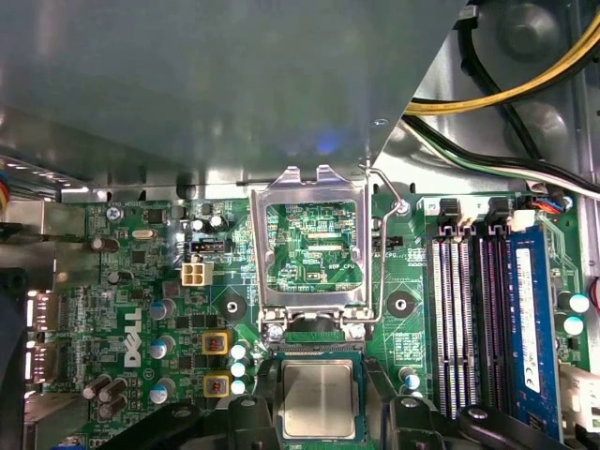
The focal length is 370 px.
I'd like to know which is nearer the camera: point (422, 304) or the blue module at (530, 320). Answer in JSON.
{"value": "blue module at (530, 320)"}
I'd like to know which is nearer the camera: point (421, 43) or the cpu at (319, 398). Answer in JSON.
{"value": "point (421, 43)"}
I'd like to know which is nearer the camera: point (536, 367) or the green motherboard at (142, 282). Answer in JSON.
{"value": "point (536, 367)"}
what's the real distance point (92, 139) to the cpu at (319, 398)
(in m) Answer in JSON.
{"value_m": 0.129}
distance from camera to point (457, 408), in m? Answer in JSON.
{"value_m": 0.157}
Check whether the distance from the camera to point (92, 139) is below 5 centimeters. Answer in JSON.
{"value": false}
